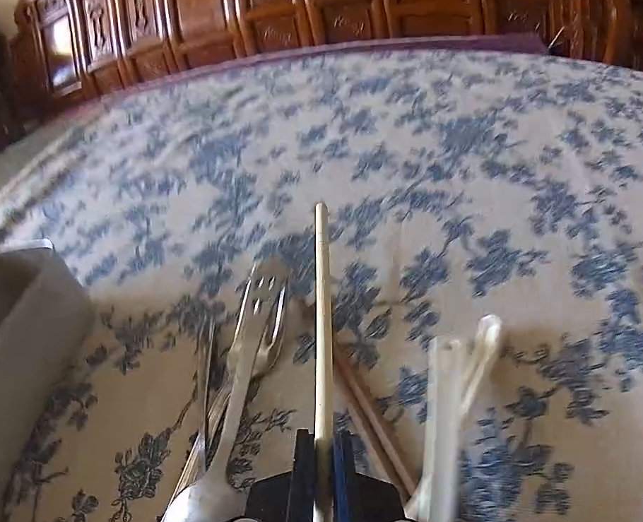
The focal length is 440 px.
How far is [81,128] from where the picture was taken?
683 millimetres

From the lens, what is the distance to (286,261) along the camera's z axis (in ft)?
0.84

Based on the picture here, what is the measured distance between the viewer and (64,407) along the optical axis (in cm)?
20.5

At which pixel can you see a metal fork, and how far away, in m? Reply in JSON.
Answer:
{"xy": [246, 356], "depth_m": 0.208}

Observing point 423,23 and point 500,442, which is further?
point 423,23

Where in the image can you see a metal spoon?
(197, 519)

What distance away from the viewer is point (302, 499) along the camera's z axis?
82 mm

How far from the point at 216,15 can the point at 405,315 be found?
1.36m

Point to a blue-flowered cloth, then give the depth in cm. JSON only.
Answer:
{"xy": [608, 215], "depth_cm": 23.7}

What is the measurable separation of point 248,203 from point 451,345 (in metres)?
0.19

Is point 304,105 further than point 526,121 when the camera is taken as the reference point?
Yes

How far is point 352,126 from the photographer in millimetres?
386

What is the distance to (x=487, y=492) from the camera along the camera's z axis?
13.5 centimetres

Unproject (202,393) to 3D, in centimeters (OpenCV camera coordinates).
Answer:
(-5.7, 6.2, 19.5)

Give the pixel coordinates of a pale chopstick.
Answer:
(321,299)

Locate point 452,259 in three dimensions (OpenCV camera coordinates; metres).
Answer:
(0.071, -0.002, 0.231)

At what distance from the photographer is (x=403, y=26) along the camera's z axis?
1081 mm

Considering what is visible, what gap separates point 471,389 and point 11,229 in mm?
515

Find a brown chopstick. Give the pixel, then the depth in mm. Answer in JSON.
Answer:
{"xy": [368, 412], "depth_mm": 169}

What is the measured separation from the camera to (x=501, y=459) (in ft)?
0.47

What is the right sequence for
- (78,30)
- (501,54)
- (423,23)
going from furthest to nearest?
(78,30)
(423,23)
(501,54)

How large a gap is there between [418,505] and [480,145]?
0.28m
